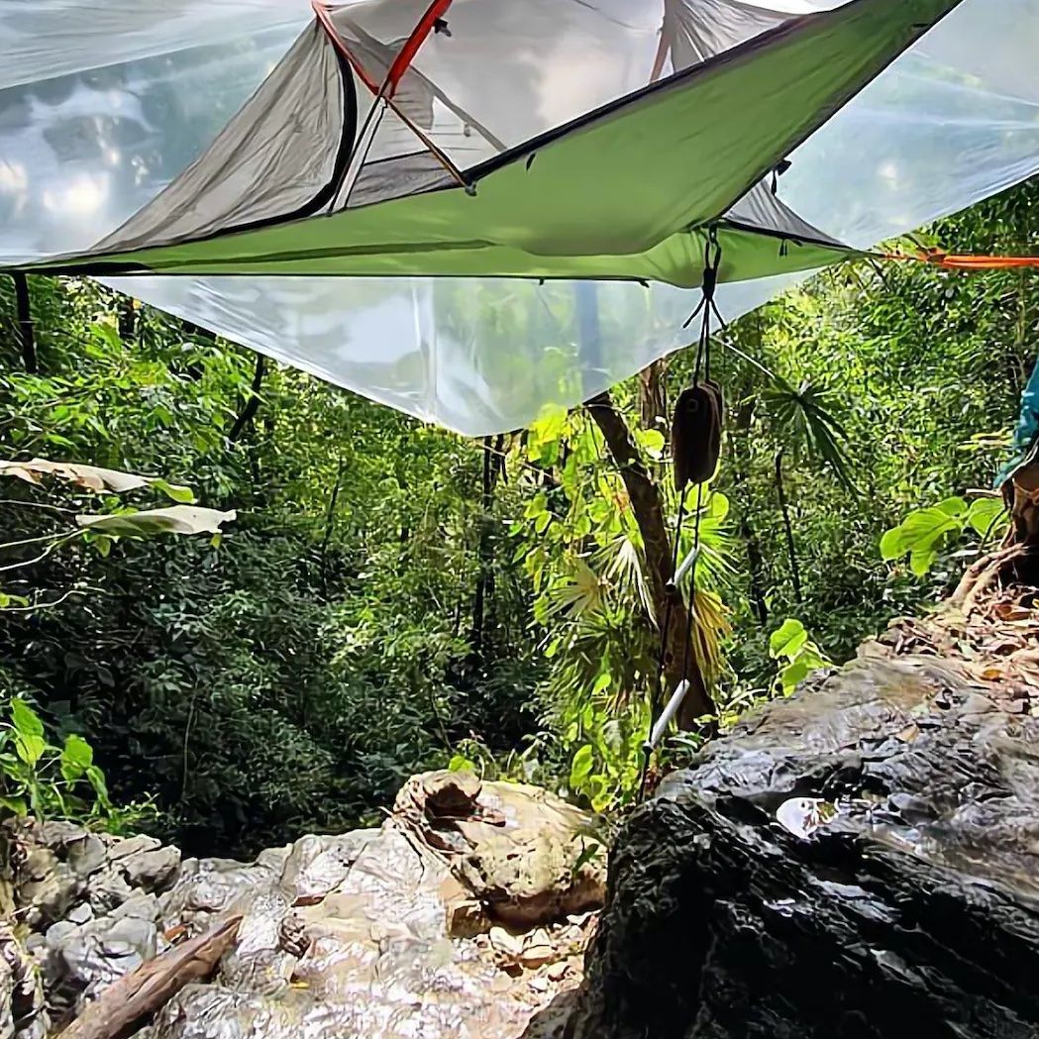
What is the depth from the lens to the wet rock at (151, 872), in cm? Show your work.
Edges: (122, 866), (180, 866)
Real size parallel to the image plane ≈ 19.9 cm
Apparent size = 180 - 122 = 58 px
Focal length ≈ 780 px
Depth = focal length · real size / apparent size = 780 · 19.9 / 58 = 267.6 cm
